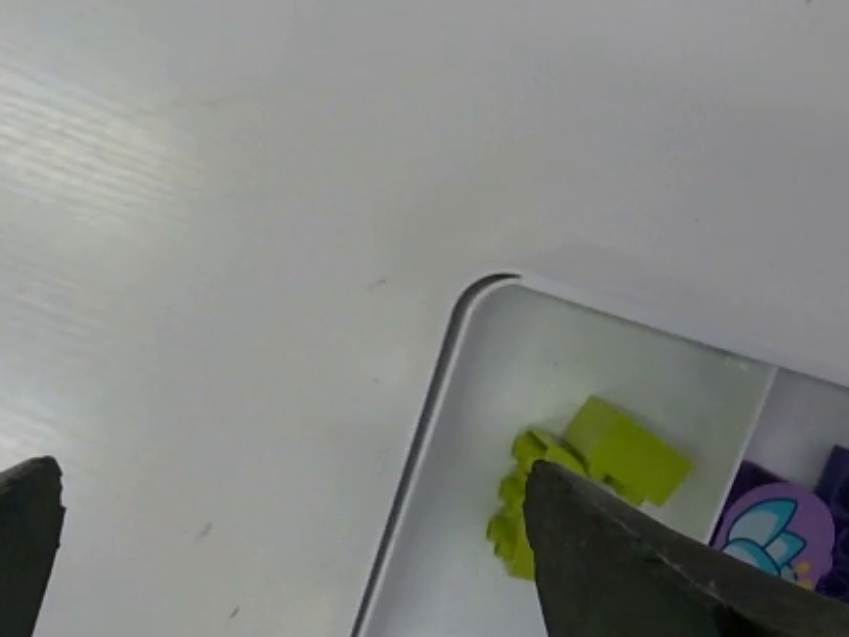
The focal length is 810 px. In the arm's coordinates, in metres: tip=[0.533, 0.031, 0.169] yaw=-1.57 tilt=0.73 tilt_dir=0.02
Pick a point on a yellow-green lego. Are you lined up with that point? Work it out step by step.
Yellow-green lego: at (621, 452)
Spot straight below the gripper: (317, 368)
Offset right in the image ≈ 0.102 m
Offset up in the image ≈ -0.023 m
Image right, in the arm's axes = (cos(yaw), sin(yaw)) = (cos(-1.57), sin(-1.57)) = (0.001, -1.000)
Image up, in the arm's axes = (-sin(yaw), cos(yaw)) = (1.000, 0.001)
Move = offset right · image right + offset up · image up = 0.102 · (0.001, -1.000) + (-0.023) · (1.000, 0.001) = (-0.023, -0.102) m
New position = tip + move = (0.533, 0.031) + (-0.023, -0.102) = (0.510, -0.071) m
Distance to move = √((-0.023)² + (-0.102)²) = 0.105 m
Lined up (within 0.02 m)? 0.105 ≥ 0.02, so no
